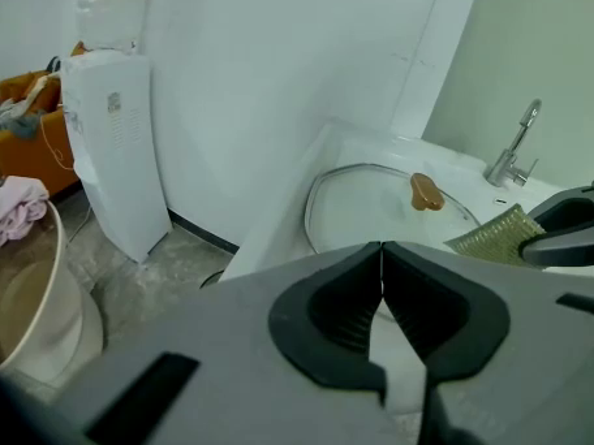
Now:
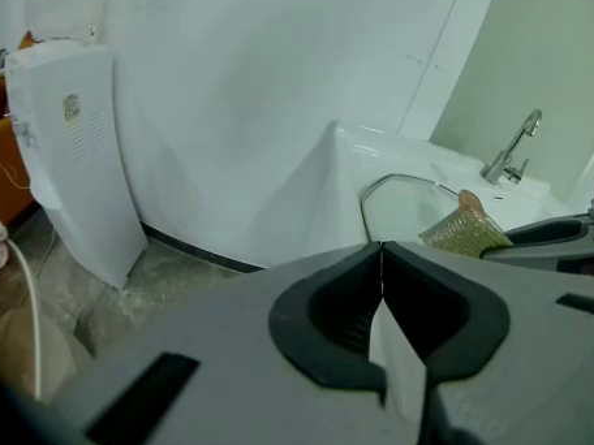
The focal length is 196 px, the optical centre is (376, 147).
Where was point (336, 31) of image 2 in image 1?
[326, 38]
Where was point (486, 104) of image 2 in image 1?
[493, 103]
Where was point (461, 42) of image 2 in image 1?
[447, 36]
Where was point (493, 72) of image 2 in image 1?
[497, 68]
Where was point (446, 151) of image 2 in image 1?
[442, 150]
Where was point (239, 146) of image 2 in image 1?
[249, 141]
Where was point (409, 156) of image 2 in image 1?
[399, 153]
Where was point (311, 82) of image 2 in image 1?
[307, 84]
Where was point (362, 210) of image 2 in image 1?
[318, 186]
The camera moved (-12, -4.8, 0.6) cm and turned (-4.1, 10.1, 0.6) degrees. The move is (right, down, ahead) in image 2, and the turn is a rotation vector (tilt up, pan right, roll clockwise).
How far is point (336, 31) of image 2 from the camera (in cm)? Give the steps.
Match in image 1: (326, 38)
Lens distortion: too large to triangulate
Estimated depth ~ 40.4 cm
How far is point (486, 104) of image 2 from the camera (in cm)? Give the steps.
Match in image 1: (493, 103)
Lens distortion: too large to triangulate
Estimated depth ~ 69.2 cm
